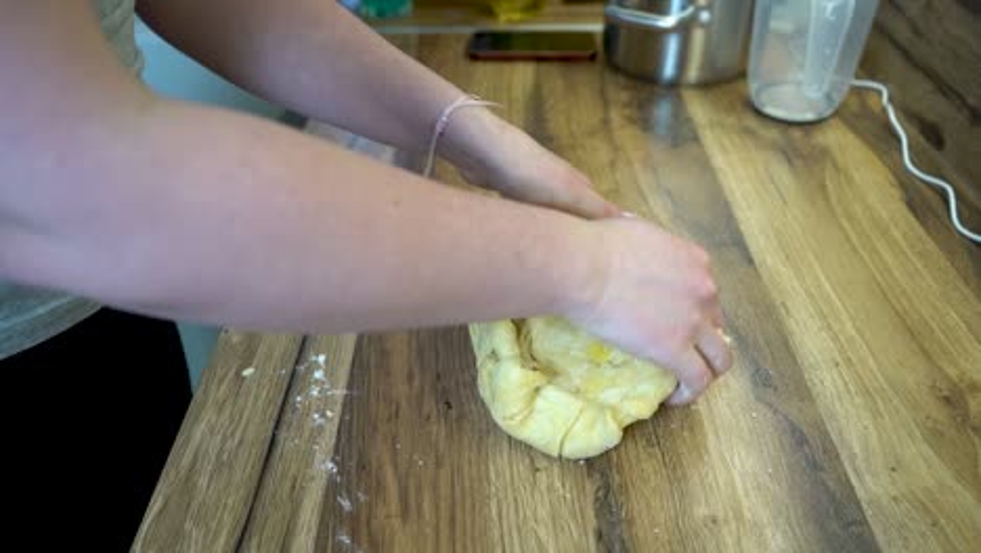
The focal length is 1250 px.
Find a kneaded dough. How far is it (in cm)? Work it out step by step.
Pixel: (562, 386)
Opposite edges: (476, 359), (657, 409)
Size in pixels = sqrt((657 - 476)^2 + (409 - 359)^2) = 188 px
Physical size ≈ 12.5 cm
Distance from the camera = focal length * physical size / size in pixels = 1250 * 12.5 / 188 = 83.1 cm
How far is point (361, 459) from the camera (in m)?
0.820
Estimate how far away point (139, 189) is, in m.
0.590
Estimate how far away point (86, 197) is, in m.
0.584
